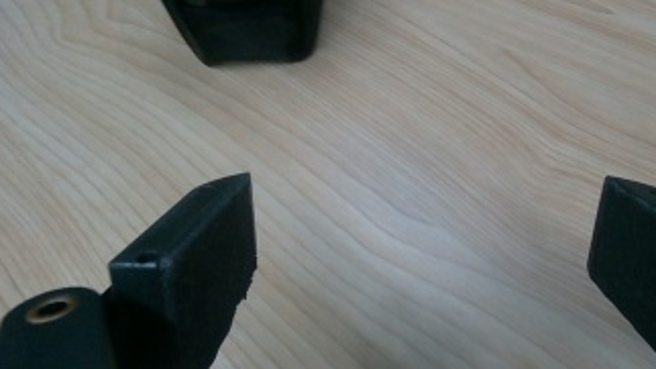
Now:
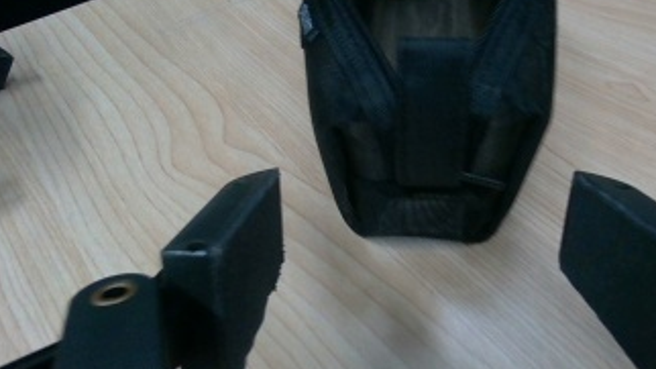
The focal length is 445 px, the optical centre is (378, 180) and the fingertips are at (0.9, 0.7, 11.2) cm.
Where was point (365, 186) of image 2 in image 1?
[197, 15]
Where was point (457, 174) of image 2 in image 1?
out of view
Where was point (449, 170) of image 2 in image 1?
out of view
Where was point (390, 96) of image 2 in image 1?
out of view
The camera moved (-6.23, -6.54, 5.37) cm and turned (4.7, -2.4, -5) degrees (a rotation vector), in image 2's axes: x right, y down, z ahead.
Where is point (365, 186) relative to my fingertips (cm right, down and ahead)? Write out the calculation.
Same point in image 1: (197, 15)
Lens distortion: small
Without the rotation = (197, 15) rotated by (-4.7, 2.4, 5) degrees = (236, 44)
Shift in y = 44 - 186 = -142 px
Pixels from centre = 44 - 180 = -136 px
Depth = (focal length × move down - pixels from centre × move ahead) / shift = (445 × (-6.54) - (-136) × 5.37) / (-142) = (-2910.3 - (-730.32)) / (-142) = -2179.98 / (-142) = 15.4 cm
Right of the camera = (x - centre x) × depth / focal length = (365 - 378) × 15.4 / 445 = -0.4 cm
Down from the camera = (y - centre y) × depth / focal length = (186 - 180) × 15.4 / 445 = 0.2 cm
From the fingertips = (right, down, depth) - fingertips = (-0.4, 0.2, 15.4) - (0.9, 0.7, 11.2) = (-1.3, -0.5, 4.2) cm
Would the fingertips close on that exact spot? no
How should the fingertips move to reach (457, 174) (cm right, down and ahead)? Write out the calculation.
Same point in image 1: out of view, so can't triangulate
Estimated depth ≈ 13.4 cm
Right of the camera = (x - centre x) × depth / focal length = (457 - 378) × 13.4 / 445 = 2.4 cm
Down from the camera = (y - centre y) × depth / focal length = (174 - 180) × 13.4 / 445 = -0.2 cm
From the fingertips = (right, down, depth) - fingertips = (2.4, -0.2, 13.4) - (0.9, 0.7, 11.2) = (1.5, -0.9, 2.2) cm
Would the fingertips close on that exact spot? no
